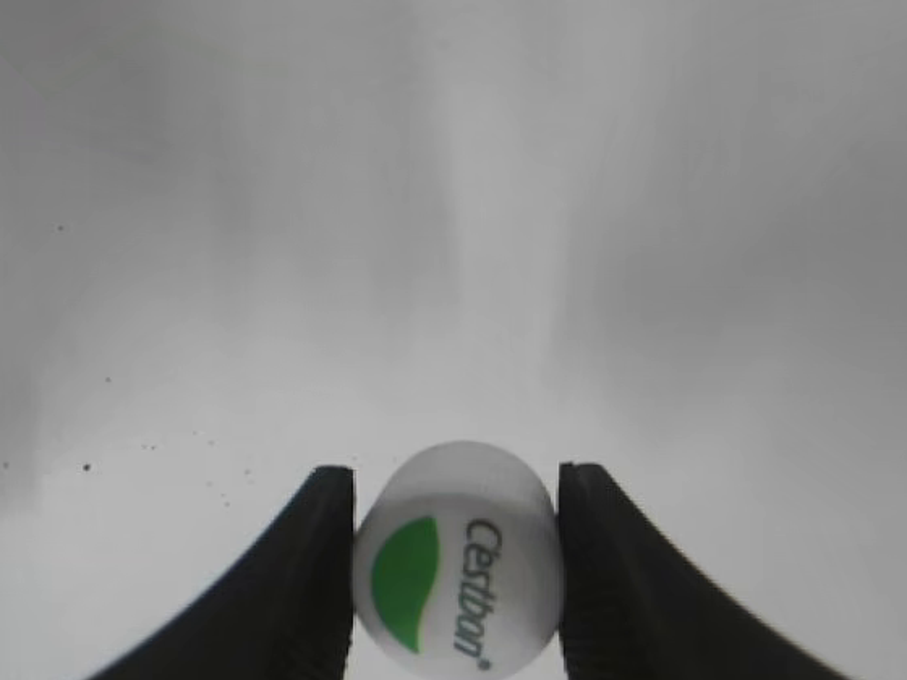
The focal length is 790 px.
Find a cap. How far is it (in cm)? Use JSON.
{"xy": [459, 585], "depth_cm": 10.5}
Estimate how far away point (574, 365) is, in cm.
16.0
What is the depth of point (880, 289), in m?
0.15
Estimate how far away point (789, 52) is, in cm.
14.3
